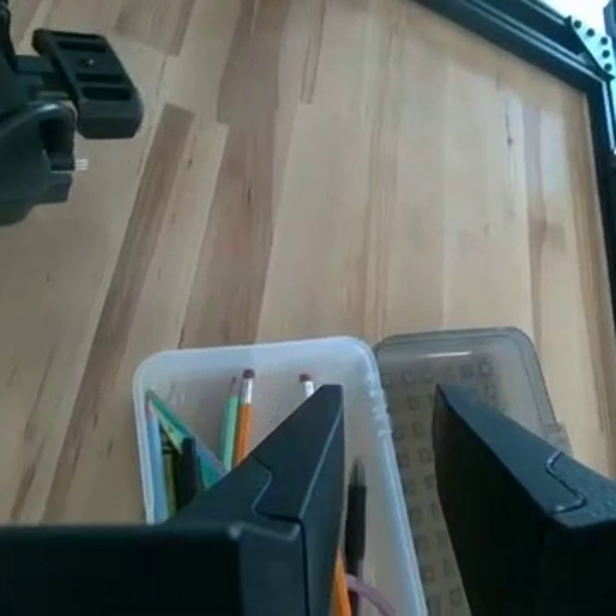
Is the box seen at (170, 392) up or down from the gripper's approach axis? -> down
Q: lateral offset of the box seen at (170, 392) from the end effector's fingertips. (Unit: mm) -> left: 97 mm
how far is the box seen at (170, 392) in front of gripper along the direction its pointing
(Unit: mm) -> about 162 mm
